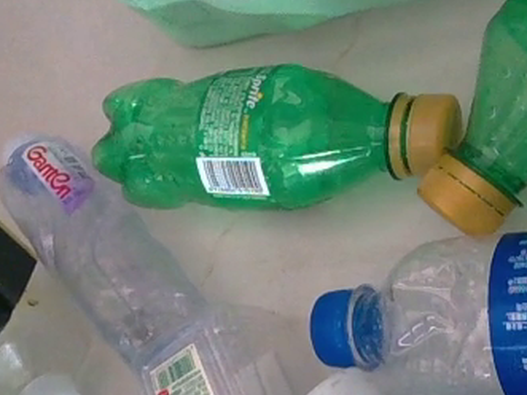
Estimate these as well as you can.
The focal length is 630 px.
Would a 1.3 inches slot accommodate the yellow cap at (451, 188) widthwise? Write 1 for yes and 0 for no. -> 1
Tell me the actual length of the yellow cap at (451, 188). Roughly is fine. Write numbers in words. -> one inch
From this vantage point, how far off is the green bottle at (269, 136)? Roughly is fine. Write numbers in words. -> nine inches
